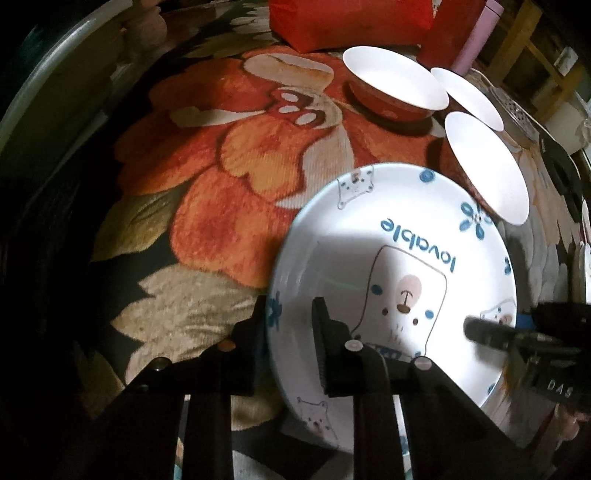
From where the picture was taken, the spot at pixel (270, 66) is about 21 centimetres away.
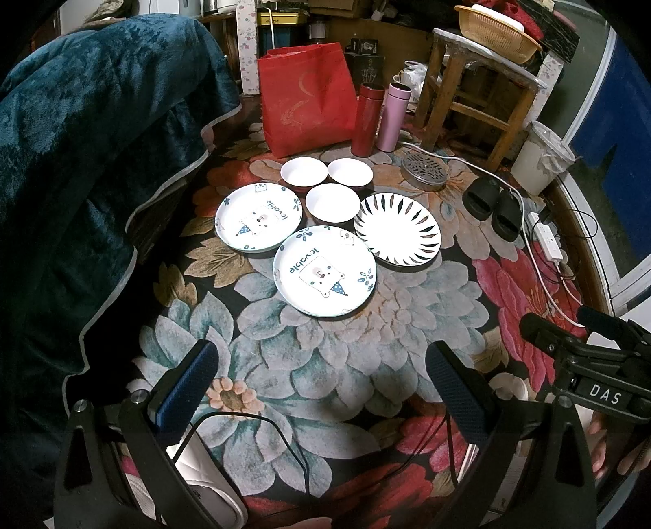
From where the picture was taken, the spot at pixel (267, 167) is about 62 centimetres away.
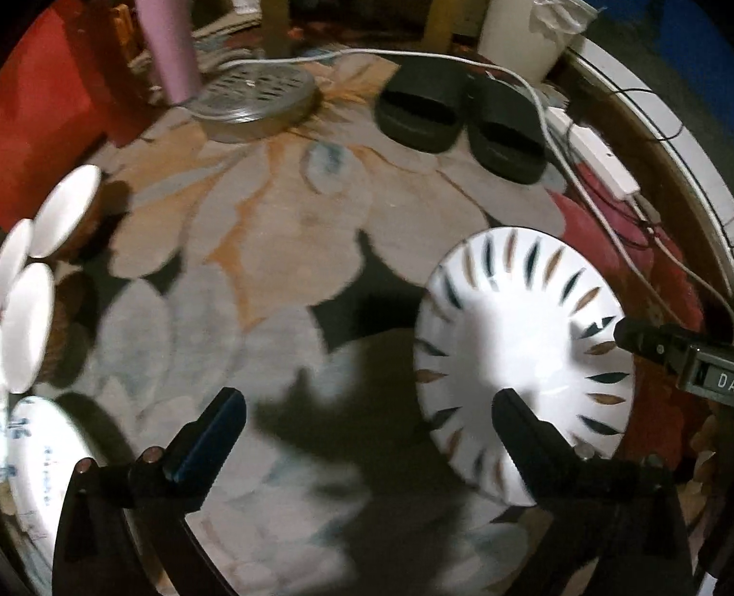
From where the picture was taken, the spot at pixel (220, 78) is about 25 centimetres away.
